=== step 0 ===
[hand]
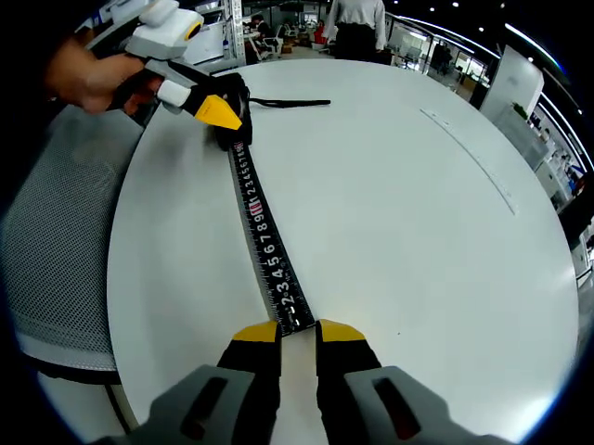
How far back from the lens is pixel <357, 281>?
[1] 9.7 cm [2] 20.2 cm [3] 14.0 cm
[3]
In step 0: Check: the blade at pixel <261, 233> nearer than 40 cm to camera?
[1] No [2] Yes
[2]
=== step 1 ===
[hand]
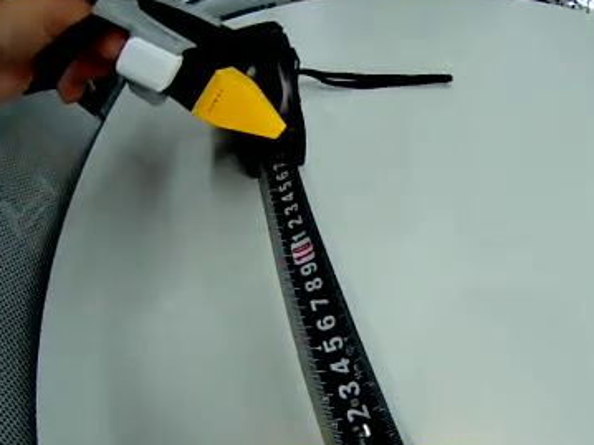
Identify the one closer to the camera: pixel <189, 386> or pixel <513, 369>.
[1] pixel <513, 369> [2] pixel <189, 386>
[1]
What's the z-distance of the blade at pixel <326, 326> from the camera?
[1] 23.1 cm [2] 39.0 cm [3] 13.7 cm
[3]
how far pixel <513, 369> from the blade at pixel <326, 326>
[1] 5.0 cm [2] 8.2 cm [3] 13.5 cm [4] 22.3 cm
[2]
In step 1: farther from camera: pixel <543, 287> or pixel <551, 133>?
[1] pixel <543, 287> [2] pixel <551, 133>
[2]
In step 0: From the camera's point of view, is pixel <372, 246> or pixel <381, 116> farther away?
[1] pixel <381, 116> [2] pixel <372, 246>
[1]
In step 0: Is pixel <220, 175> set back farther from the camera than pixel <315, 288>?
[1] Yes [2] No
[1]
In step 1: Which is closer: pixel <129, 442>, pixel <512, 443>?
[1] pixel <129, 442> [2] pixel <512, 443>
[2]
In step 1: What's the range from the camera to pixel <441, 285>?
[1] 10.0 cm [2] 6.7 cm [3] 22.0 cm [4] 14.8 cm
[4]
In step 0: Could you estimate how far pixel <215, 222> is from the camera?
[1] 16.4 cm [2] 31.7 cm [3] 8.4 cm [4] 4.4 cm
[1]
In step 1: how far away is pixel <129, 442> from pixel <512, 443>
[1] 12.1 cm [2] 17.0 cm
[2]
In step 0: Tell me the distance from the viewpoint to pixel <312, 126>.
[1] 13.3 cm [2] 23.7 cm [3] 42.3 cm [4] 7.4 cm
[2]
